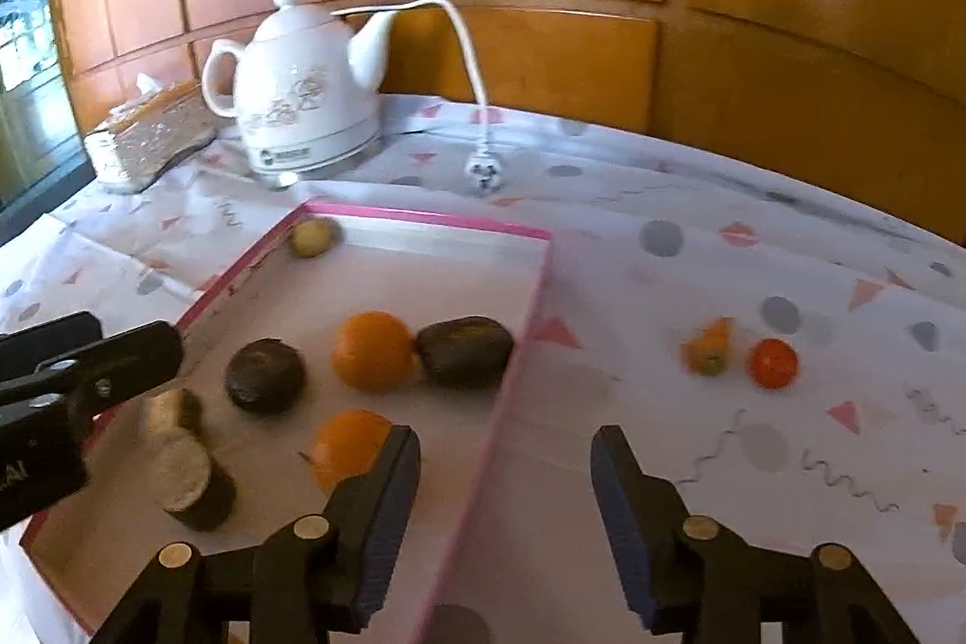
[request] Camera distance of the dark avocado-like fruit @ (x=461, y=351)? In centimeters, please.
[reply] 21.4 centimeters
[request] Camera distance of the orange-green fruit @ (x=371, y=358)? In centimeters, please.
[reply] 20.8 centimeters
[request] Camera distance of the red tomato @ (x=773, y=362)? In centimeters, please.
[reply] 23.2 centimeters
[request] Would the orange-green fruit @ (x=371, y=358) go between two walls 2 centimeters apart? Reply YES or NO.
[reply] NO
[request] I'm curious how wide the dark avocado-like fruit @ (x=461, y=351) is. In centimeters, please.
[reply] 4.4 centimeters
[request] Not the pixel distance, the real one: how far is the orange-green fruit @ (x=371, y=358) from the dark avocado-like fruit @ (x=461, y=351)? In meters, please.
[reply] 0.041 meters
